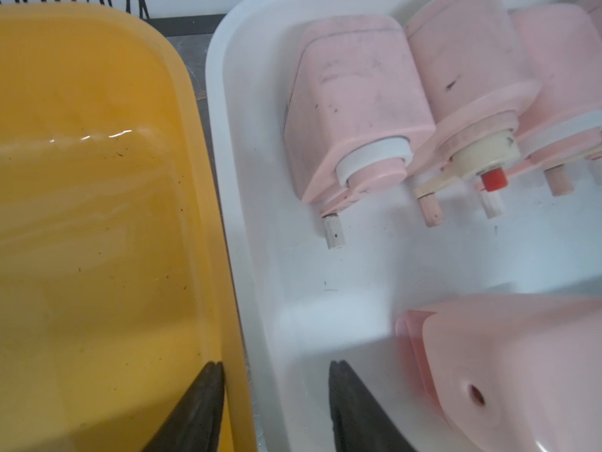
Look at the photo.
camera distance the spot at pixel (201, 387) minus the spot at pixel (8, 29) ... -2.5 cm.
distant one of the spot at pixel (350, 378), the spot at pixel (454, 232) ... The spot at pixel (454, 232).
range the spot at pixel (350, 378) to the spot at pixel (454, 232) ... 15.7 cm.
